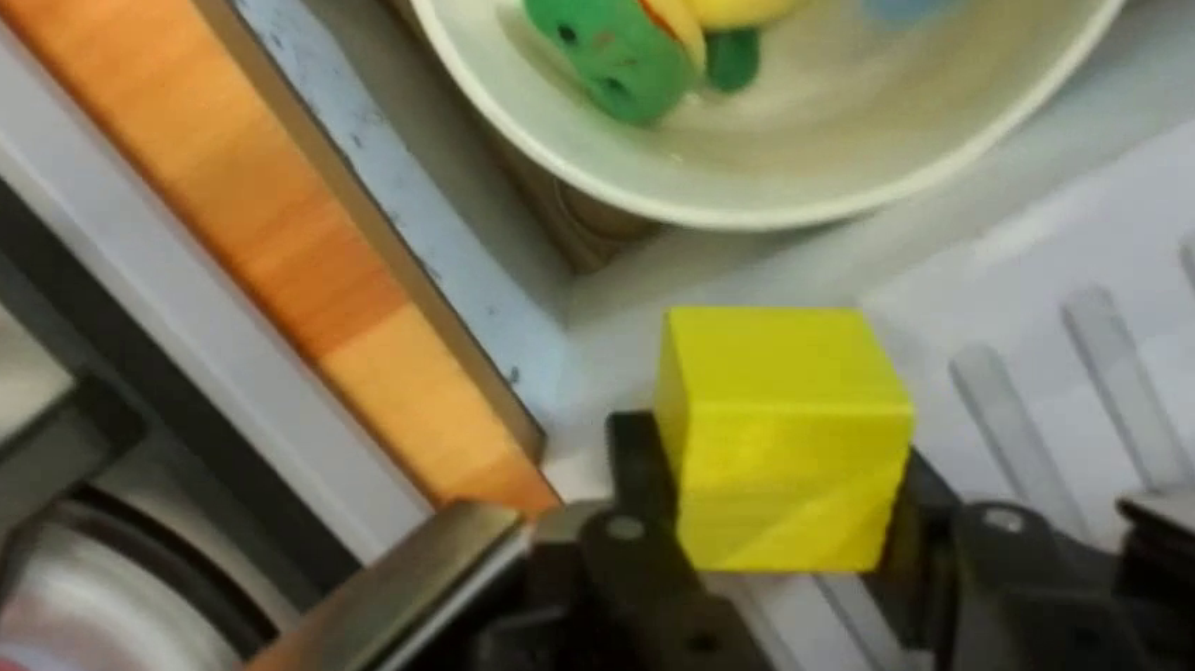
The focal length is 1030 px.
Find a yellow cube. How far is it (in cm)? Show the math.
Location: (787, 446)
Endpoints: (783, 573), (785, 307)
Apparent span = sqrt((785 - 783)^2 + (573 - 307)^2) = 266 px
True span ≈ 3.9 cm
Depth = focal length * true span / apparent span = 1030 * 3.9 / 266 = 15.1 cm
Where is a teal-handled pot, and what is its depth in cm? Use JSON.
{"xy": [763, 213], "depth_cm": 18.1}
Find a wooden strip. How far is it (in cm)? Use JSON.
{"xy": [365, 318], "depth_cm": 16.5}
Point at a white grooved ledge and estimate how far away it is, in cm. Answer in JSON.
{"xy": [1177, 334], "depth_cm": 15.7}
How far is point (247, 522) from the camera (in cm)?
15.2
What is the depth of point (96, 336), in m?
0.145
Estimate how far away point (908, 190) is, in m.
0.177
